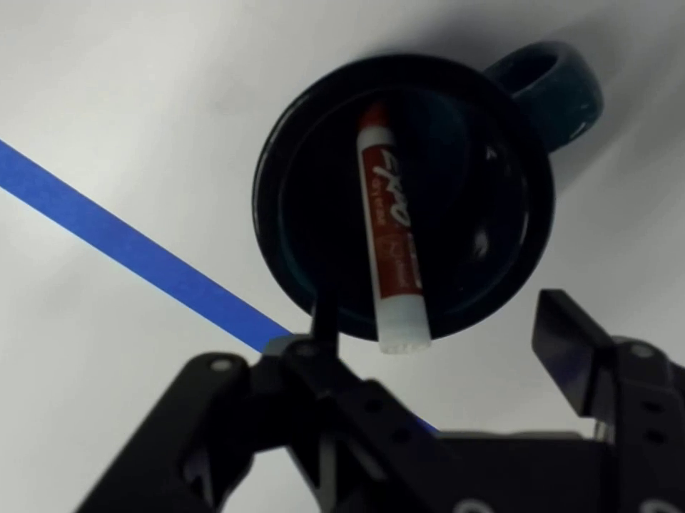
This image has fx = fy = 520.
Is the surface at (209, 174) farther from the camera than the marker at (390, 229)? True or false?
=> True.
